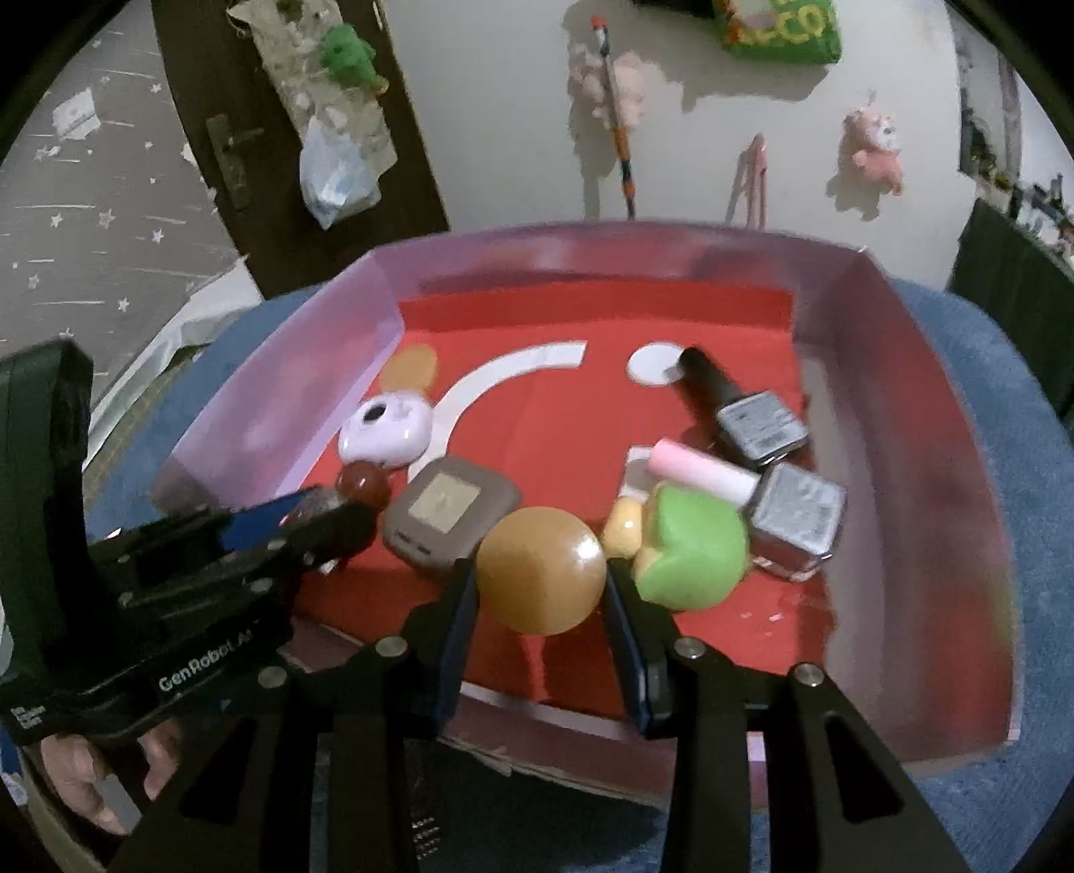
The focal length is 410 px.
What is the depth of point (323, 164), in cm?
67.5
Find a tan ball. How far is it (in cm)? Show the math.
Pixel: (542, 568)
Endpoints: (476, 571), (605, 571)
Size in the image = 605 − 476 = 129 px
Real size ≈ 3.7 cm
Distance = focal length × real size ÷ size in the image = 410 × 3.7 ÷ 129 = 11.8 cm
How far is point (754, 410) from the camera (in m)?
0.148
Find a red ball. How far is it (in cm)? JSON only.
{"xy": [363, 483], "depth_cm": 17.0}
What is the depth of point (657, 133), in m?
0.839
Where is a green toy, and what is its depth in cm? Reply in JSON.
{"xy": [691, 559], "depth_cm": 10.5}
